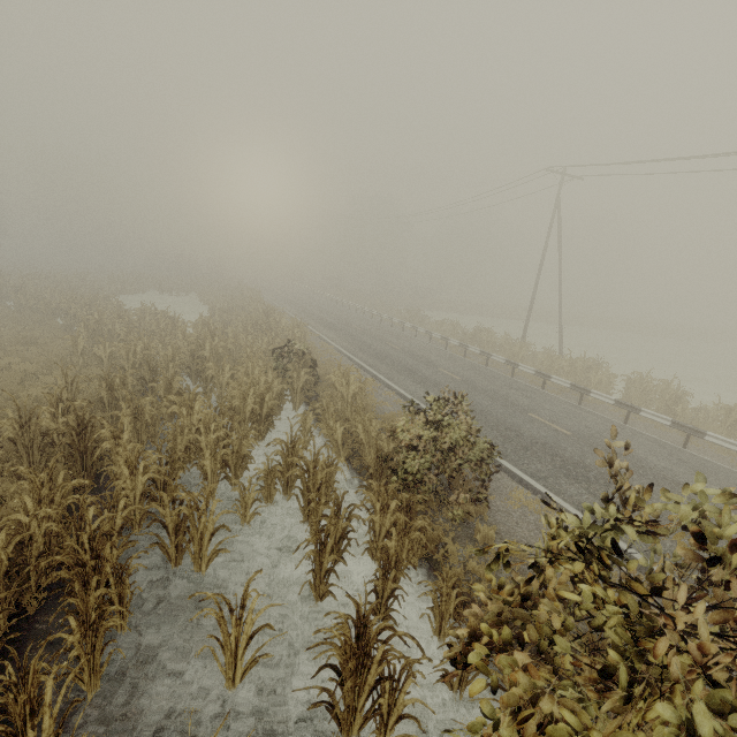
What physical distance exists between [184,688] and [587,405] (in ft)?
56.2

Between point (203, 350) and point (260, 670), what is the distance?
38.8ft

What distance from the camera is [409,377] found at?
55.8ft

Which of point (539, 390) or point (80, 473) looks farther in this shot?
point (539, 390)

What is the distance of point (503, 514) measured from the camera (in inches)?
324

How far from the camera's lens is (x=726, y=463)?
39.8 feet

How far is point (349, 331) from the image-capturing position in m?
26.5

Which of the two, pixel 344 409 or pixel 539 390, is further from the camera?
pixel 539 390

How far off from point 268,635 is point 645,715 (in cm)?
474

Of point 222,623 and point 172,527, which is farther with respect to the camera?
point 172,527

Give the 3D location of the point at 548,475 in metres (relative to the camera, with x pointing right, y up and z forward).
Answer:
(4.75, -2.81, 9.71)

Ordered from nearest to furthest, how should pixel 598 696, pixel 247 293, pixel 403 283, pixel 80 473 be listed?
1. pixel 598 696
2. pixel 80 473
3. pixel 247 293
4. pixel 403 283

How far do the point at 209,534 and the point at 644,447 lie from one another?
1309 cm

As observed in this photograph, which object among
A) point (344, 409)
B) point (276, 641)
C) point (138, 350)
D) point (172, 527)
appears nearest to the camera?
point (276, 641)

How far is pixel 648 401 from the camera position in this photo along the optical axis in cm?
1747

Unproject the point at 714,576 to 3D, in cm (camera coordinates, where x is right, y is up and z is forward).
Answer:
(230, -138, 245)

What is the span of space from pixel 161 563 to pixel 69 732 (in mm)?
2388

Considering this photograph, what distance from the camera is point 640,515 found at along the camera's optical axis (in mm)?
3533

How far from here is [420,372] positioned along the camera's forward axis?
17.8m
